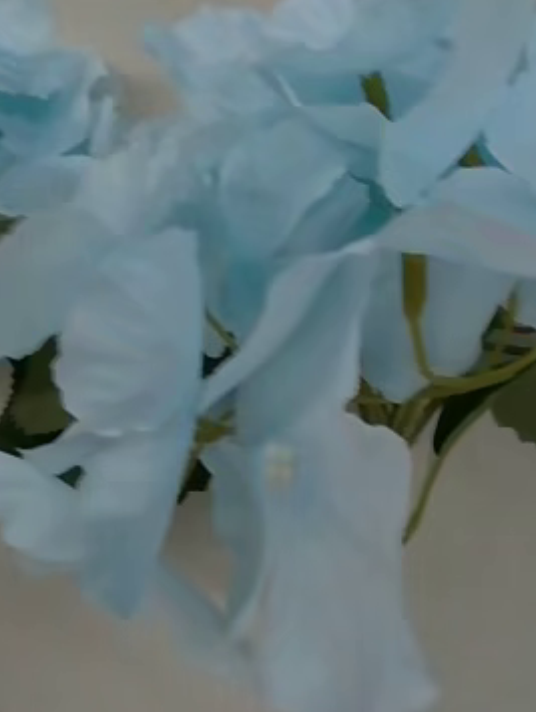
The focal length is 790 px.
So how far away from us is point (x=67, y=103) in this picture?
0.201 m

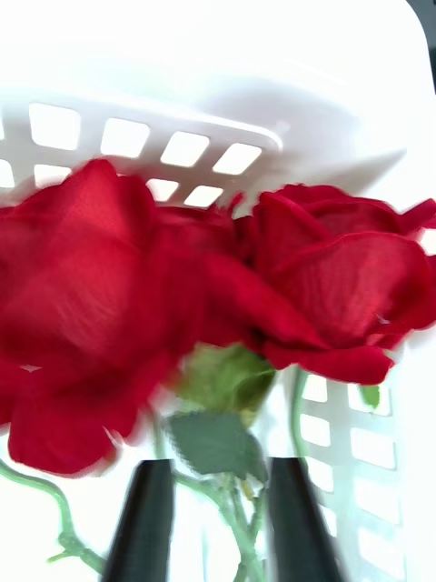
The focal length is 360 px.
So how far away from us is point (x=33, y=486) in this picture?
0.158 m

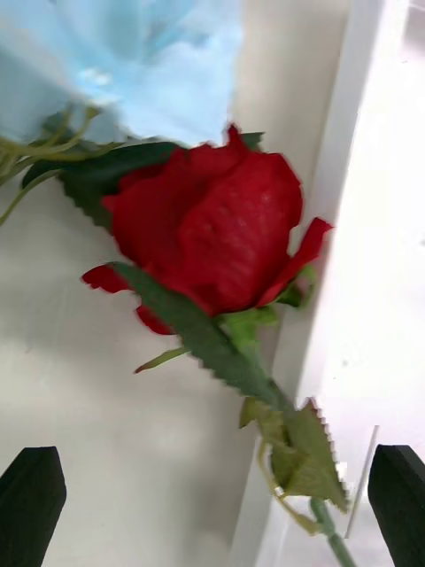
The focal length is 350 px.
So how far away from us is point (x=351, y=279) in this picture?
0.177 m

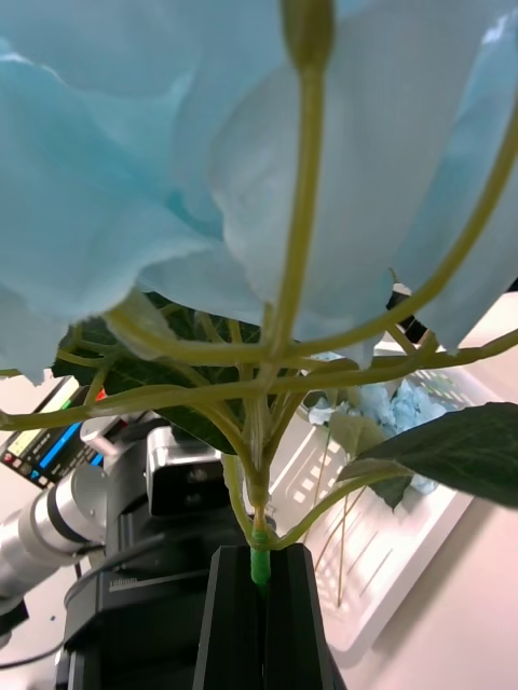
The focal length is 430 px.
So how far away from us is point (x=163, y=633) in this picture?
0.192 m

